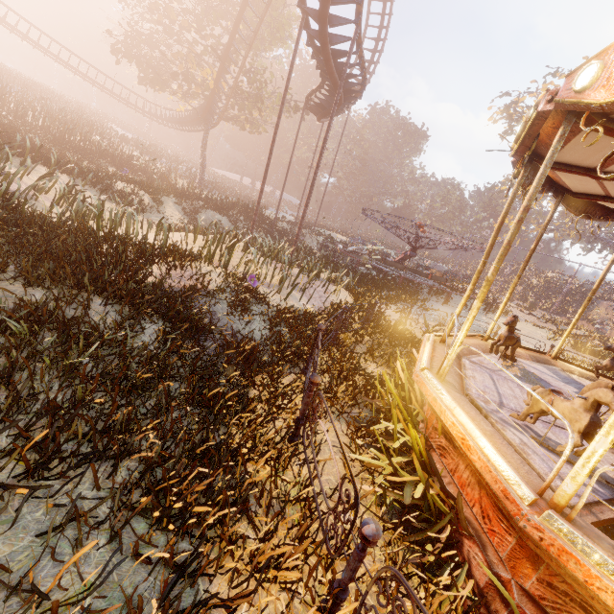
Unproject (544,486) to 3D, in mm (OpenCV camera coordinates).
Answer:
(1976, 1497, 2555)

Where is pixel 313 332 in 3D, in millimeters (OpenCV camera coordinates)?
(172, 703, 8492)

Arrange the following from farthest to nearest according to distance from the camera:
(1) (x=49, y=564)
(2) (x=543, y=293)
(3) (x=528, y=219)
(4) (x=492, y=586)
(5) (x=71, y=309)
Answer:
(3) (x=528, y=219), (2) (x=543, y=293), (5) (x=71, y=309), (4) (x=492, y=586), (1) (x=49, y=564)

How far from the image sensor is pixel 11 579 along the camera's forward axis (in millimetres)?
1841

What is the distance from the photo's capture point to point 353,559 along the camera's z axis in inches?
93.5

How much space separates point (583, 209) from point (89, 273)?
982 cm

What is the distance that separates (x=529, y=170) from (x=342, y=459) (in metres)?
5.50

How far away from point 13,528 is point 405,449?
457 cm

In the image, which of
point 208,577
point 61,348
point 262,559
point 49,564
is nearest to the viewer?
point 49,564

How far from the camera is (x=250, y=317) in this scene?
25.5 ft

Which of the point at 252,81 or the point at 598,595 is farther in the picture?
the point at 252,81

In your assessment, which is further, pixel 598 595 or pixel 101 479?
pixel 101 479

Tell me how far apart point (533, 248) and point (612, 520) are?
5.23 metres

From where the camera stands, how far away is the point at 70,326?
4.07 metres

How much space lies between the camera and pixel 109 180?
611 inches

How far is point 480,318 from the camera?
18438 millimetres

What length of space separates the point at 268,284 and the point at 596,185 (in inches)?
317

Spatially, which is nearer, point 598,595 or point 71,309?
point 598,595

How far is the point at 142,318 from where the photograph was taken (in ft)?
17.7

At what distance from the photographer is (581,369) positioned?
7402mm

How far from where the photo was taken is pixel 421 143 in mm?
72625

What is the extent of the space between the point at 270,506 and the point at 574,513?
2.61 metres

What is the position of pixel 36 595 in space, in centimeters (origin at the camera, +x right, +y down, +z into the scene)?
(-154, 165, 175)
